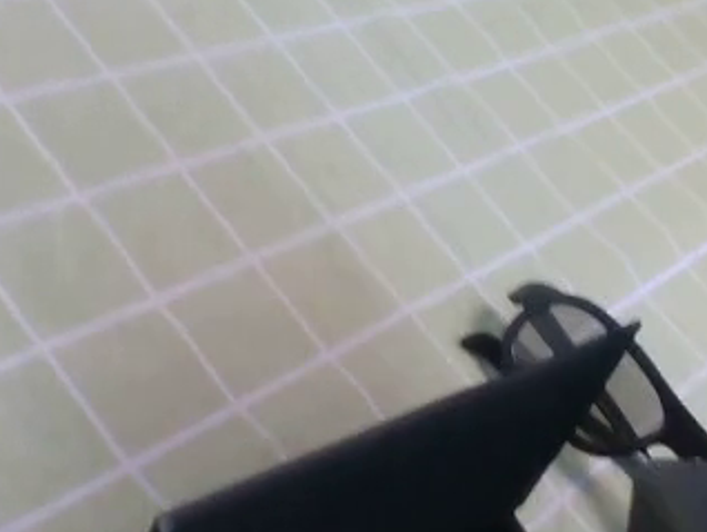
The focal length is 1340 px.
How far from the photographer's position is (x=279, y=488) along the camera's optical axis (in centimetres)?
24.1

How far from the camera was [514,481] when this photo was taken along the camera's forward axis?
0.35m

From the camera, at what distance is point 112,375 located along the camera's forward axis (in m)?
0.36

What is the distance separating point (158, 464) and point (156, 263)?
2.82 inches

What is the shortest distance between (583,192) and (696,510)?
1.626 ft

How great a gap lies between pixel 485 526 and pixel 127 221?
0.14 meters

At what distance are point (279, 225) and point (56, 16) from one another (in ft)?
0.35

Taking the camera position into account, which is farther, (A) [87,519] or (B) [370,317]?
(B) [370,317]

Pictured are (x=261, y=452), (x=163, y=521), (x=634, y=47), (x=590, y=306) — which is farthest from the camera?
(x=634, y=47)

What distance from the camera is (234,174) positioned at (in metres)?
0.45

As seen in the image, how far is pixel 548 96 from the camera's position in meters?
0.62

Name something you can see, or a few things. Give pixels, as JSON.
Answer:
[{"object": "glasses", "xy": [628, 390]}]

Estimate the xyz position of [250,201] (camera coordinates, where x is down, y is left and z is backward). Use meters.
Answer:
(-0.022, 0.034, -0.447)

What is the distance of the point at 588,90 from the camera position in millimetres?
654

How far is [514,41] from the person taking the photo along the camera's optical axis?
25.29 inches

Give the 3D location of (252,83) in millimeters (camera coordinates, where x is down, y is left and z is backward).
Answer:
(-68, 37, -495)

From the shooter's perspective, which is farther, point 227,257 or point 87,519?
point 227,257

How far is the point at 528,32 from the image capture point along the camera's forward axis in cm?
65.9
